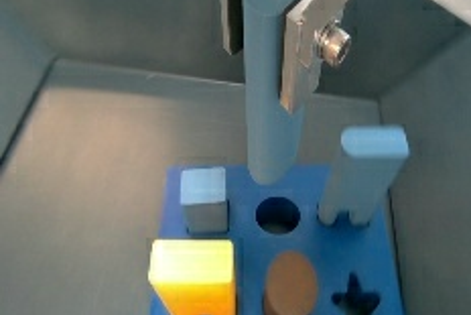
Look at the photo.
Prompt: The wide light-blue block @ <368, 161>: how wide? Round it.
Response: 0.05m, roughly.

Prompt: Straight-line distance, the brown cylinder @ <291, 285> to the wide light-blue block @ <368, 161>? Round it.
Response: The distance is about 0.09m.

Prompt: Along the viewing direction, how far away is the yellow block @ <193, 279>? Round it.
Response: Depth: 0.20m.

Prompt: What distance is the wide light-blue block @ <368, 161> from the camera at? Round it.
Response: 0.25m.

